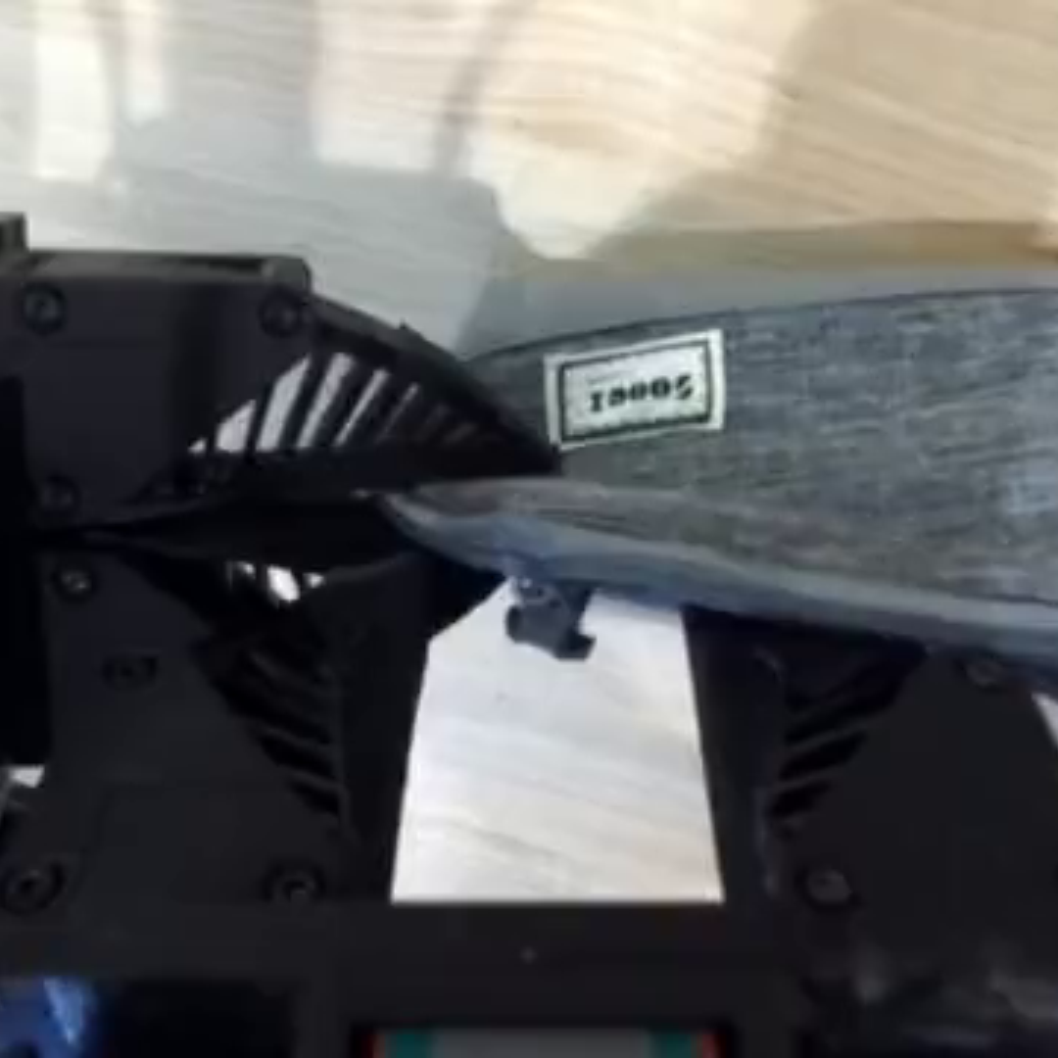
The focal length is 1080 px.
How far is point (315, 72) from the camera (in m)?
0.245
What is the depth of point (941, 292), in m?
0.204
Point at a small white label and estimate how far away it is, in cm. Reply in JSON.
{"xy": [633, 392], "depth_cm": 21.3}
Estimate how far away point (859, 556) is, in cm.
19.4
